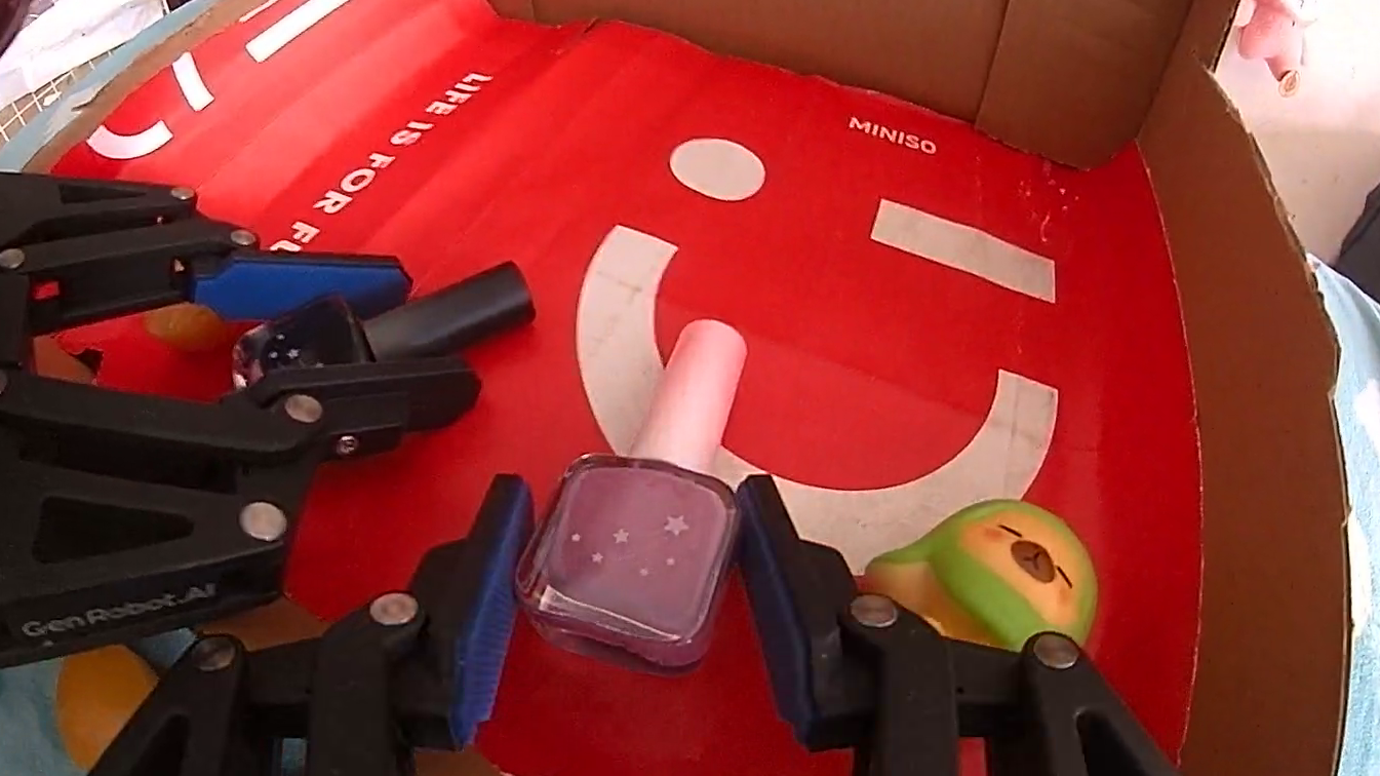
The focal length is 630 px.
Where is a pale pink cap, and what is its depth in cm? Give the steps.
Position in the image: (690, 389)
Edge pixels: (658, 382), (730, 410)
Size in pixels = √((730 − 658)² + (410 − 382)²) = 77 px
Physical size ≈ 1.7 cm
Depth = focal length × physical size / size in pixels = 630 × 1.7 / 77 = 13.9 cm
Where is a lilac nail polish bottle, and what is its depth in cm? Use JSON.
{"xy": [635, 558], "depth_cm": 10.4}
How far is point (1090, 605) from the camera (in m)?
0.082
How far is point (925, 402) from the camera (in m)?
0.147
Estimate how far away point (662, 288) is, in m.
0.170
